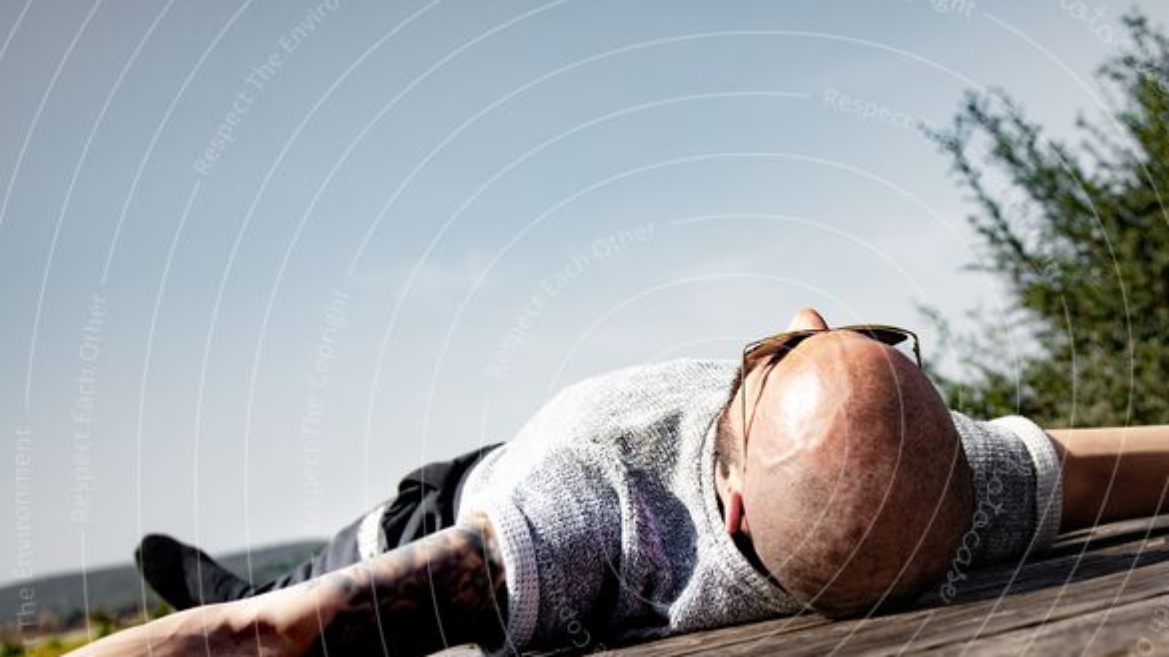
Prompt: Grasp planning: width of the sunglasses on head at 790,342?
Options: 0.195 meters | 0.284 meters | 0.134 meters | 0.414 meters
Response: 0.134 meters

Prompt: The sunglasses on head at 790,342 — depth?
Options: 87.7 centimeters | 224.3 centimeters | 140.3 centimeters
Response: 140.3 centimeters

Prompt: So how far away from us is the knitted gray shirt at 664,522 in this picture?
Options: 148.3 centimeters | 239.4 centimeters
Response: 148.3 centimeters

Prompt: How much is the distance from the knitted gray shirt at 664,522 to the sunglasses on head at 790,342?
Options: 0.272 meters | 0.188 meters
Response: 0.188 meters

